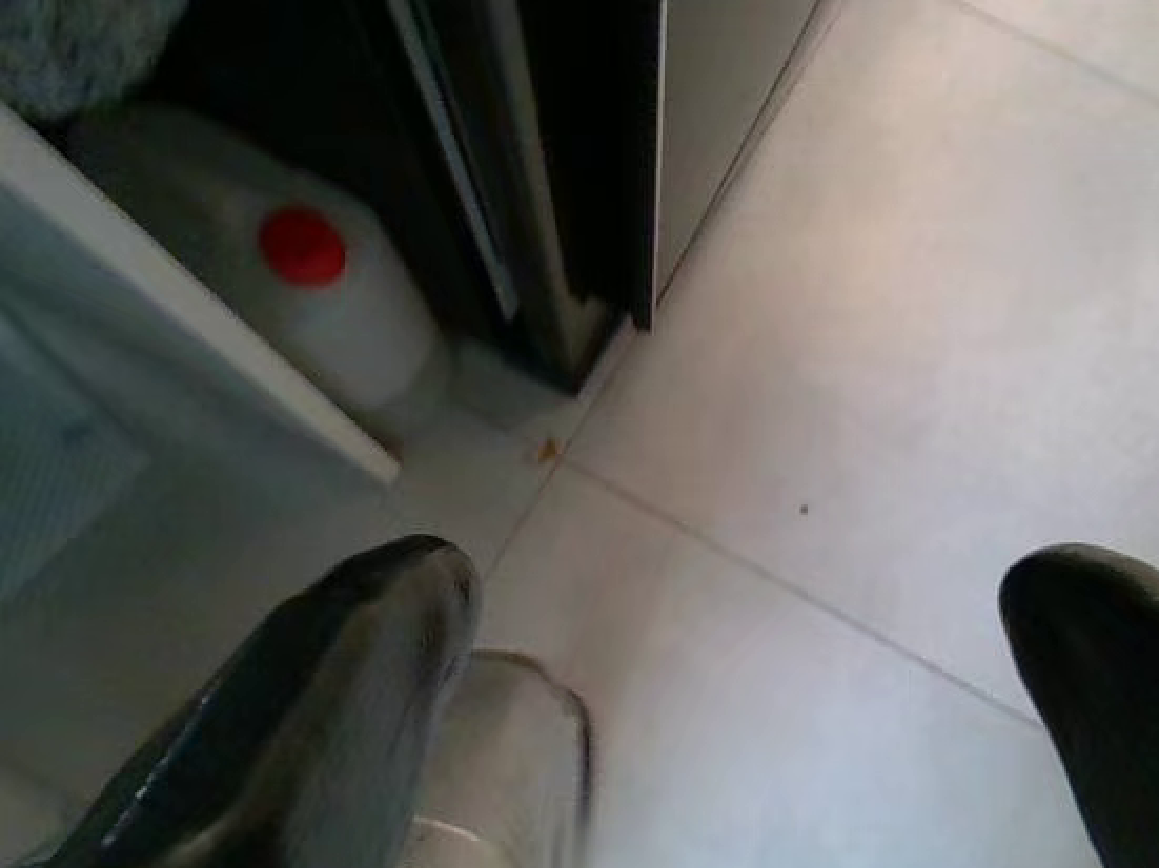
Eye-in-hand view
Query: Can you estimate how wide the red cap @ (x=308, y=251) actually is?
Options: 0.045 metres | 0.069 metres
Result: 0.045 metres
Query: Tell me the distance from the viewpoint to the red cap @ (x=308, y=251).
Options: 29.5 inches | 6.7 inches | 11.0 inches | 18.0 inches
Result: 18.0 inches
